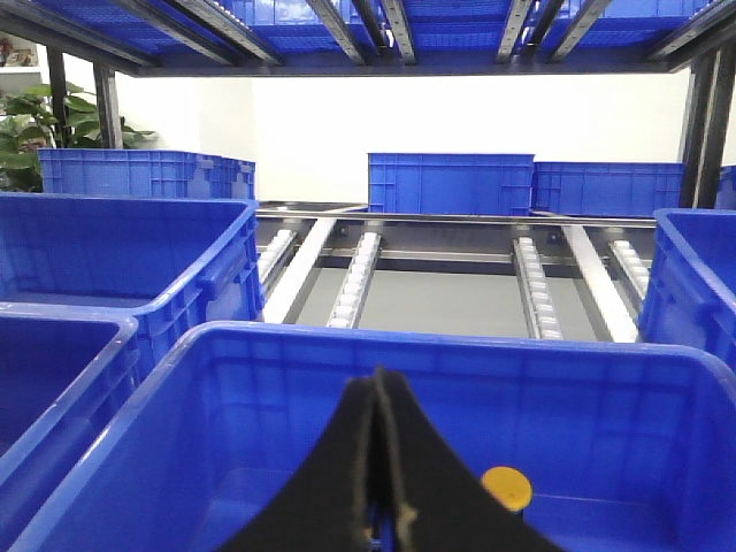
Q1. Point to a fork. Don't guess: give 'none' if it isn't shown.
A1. none

Q2. Point to a roller conveyor, then give the depth in inches. Don't guess: give 'none' if it isn't shown.
A2. 358,277, 38.2 in

